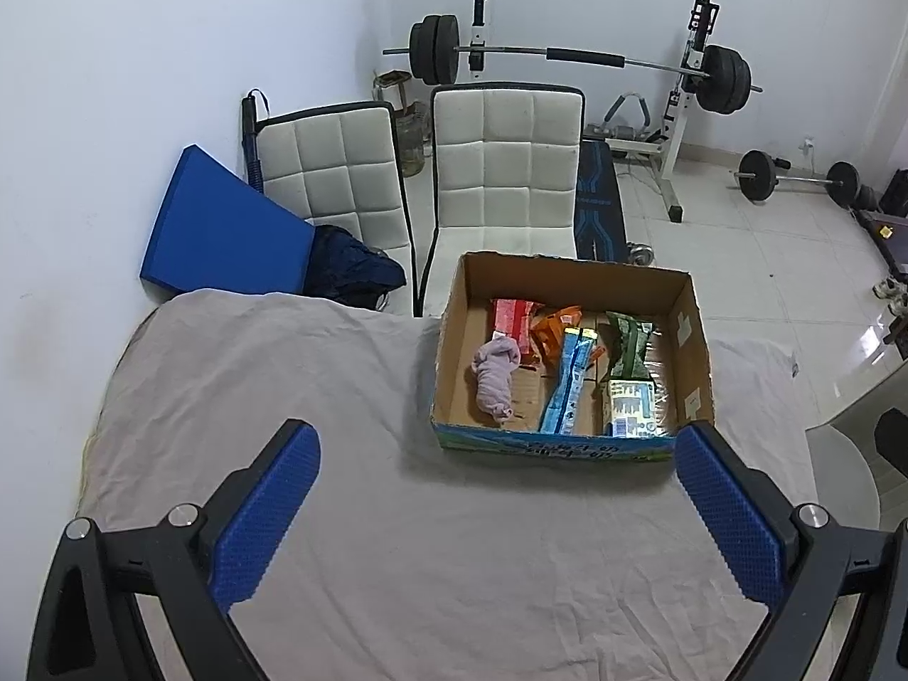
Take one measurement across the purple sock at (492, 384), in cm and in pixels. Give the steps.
Physical span ≈ 10.8 cm
Endpoints: (489, 415), (499, 332)
Span in the image = √((499 − 489)² + (415 − 332)²) = 84 px
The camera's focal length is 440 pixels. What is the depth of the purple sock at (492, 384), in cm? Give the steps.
Distance from the camera = focal length × physical span ÷ span in the image = 440 × 10.8 ÷ 84 = 56.6 cm
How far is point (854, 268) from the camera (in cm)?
176.8
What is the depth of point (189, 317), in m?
0.60
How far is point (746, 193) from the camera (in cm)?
206.7
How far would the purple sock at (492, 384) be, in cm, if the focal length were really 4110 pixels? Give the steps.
Distance from the camera = focal length × physical span ÷ span in the image = 4110 × 10.8 ÷ 84 = 528.4 cm
